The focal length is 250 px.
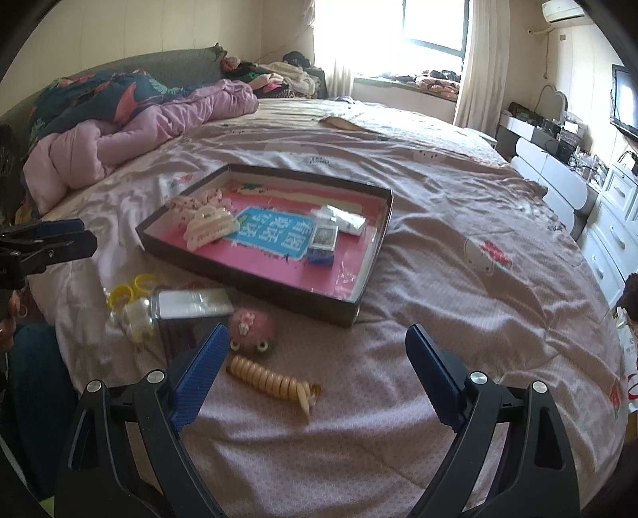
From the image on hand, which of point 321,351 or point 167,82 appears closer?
point 321,351

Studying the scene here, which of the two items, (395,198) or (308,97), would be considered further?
(308,97)

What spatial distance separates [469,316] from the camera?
0.705ft

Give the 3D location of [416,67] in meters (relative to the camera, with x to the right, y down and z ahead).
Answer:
(1.186, -2.290, 2.034)

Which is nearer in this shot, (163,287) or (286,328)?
(286,328)

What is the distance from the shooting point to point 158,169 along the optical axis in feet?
1.669

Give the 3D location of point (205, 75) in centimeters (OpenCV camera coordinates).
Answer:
(-95.3, -160.1, 149.6)

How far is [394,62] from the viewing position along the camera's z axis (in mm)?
2063

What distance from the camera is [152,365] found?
0.546 feet

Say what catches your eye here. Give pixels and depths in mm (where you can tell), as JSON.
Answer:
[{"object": "beige spiral hair tie", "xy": [275, 383]}, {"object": "pink printed bedsheet", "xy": [459, 299], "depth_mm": 236}, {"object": "tray", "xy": [255, 287], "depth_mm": 225}, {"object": "pink fuzzy clip", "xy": [251, 329], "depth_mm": 187}]

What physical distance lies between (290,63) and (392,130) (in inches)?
86.70

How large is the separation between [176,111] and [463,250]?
1118 millimetres

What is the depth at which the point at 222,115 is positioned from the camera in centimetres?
101.8

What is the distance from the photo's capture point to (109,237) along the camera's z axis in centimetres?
29.1

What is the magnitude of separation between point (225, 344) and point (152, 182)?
1.762ft

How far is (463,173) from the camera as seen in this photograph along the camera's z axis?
51.9 cm

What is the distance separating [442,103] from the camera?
2.023 meters

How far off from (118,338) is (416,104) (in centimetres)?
302.8
